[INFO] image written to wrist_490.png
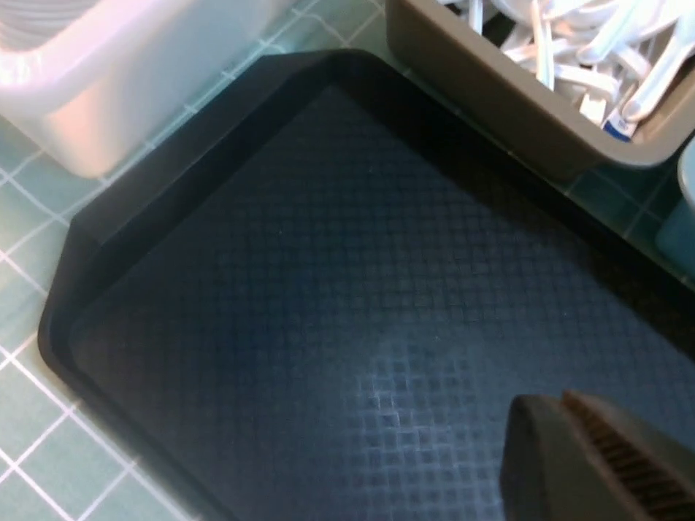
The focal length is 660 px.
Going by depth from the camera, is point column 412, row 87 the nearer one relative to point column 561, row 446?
no
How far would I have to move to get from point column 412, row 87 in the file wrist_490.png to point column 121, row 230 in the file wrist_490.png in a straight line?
0.228 metres
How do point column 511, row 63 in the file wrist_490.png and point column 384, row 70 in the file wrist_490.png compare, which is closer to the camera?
point column 511, row 63 in the file wrist_490.png
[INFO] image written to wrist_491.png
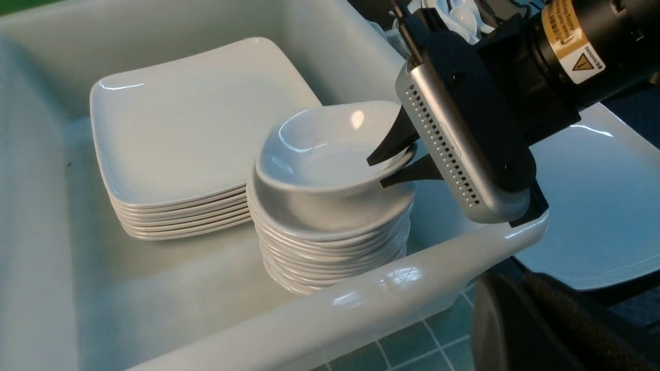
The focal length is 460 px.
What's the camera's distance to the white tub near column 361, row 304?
0.285 metres
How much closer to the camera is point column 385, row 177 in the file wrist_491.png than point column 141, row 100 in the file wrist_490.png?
0.074 metres
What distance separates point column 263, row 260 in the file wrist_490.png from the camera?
0.425 metres
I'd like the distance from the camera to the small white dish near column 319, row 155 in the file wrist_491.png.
0.374 metres
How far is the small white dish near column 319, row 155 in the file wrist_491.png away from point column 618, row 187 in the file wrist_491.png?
0.359 metres
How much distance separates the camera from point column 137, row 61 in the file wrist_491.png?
0.623 metres
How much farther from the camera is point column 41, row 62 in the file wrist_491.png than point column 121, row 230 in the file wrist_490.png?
0.184 metres
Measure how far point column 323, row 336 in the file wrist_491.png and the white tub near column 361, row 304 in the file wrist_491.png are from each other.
0.030 metres
